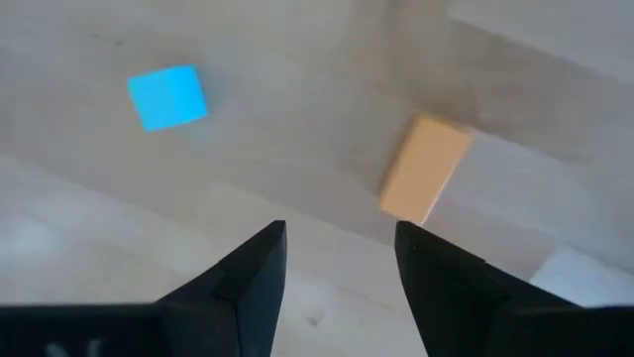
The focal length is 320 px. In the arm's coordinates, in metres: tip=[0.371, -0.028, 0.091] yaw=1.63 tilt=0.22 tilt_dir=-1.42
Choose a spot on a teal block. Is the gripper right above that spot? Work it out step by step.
Teal block: pixel (169, 96)
Going straight down, the gripper lands at: (367, 149)
Error right in the image ≈ -0.111 m
Error up in the image ≈ 0.034 m
Image right, in the arm's axes = (cos(yaw), sin(yaw)) = (cos(1.63), sin(1.63)) = (-0.059, 0.998)
Image up, in the arm's axes = (-sin(yaw), cos(yaw)) = (-0.998, -0.059)
Move = error right * image right + error up * image up = -0.111 * (-0.059, 0.998) + 0.034 * (-0.998, -0.059) = (-0.027, -0.113) m
Target = tip + move = (0.371, -0.028) + (-0.027, -0.113) = (0.344, -0.141) m
Length of the move = sqrt((-0.027)^2 + (-0.113)^2) = 0.116 m
Lined up (within 0.02 m)? 0.116 >= 0.02, so no
